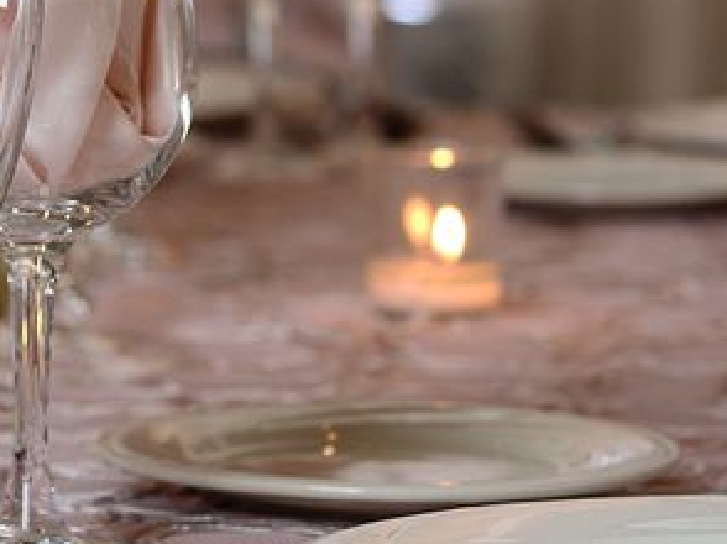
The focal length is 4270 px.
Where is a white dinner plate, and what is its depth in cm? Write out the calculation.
Pixel: (389, 456)
Edges: (102, 446), (676, 456)
Apparent size = √((676 - 102)² + (456 - 446)²) = 574 px
True size ≈ 16.0 cm
Depth = focal length · true size / apparent size = 4270 · 16.0 / 574 = 119.0 cm
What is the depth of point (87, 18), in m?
1.098
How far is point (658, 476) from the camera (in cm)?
118.6
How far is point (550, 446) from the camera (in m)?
1.193
